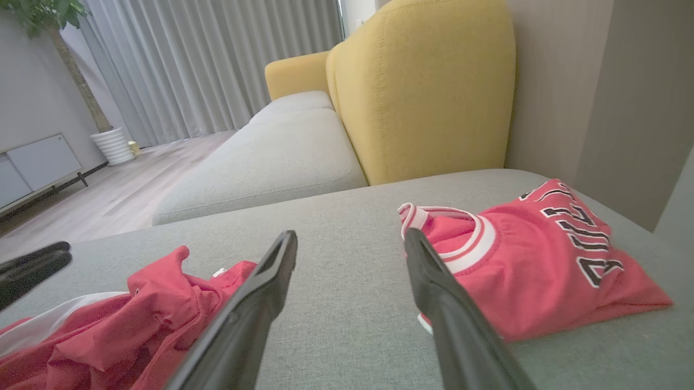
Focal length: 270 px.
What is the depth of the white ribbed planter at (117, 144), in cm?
287.7
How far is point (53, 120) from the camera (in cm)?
244.1
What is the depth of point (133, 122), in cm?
346.5
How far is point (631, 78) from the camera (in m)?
0.389
